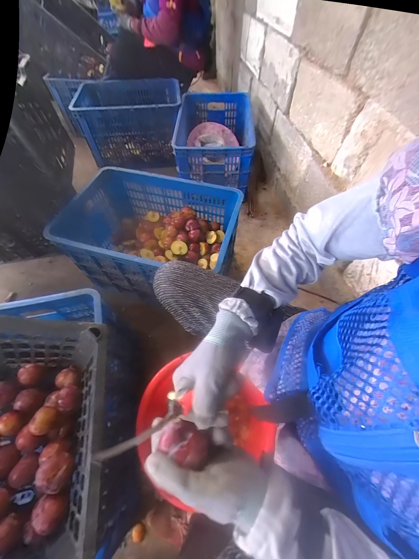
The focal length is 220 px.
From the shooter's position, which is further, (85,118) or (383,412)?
(85,118)

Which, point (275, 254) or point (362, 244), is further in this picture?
point (275, 254)

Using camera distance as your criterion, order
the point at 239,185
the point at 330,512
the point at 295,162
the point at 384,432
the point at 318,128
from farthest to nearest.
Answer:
the point at 239,185 → the point at 295,162 → the point at 318,128 → the point at 330,512 → the point at 384,432

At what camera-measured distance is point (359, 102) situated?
0.563m

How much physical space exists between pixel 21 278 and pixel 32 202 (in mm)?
348

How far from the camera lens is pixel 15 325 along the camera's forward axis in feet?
1.192

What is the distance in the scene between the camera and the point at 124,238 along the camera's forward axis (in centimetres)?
98.9

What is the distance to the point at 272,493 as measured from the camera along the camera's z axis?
0.694 ft

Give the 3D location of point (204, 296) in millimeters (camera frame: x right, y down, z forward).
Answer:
(-9, 33, 412)

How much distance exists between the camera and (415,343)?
0.460 ft

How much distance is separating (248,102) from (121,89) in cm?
75.4

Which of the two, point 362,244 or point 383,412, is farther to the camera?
point 362,244

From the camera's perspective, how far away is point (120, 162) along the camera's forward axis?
1287 mm

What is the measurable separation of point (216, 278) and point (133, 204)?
26.58 inches

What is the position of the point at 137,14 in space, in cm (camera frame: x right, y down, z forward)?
(-42.9, -158.8, 131.3)

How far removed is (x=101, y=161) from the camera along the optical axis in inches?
51.23

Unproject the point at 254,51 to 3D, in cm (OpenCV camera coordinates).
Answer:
(25.5, -129.5, 124.7)

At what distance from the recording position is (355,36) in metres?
0.517

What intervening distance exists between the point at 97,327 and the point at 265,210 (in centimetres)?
100.1

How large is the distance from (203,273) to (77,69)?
1.837 metres

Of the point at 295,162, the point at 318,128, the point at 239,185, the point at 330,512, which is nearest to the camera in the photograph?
the point at 330,512

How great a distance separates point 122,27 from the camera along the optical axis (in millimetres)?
1311

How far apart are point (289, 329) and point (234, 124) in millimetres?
1317
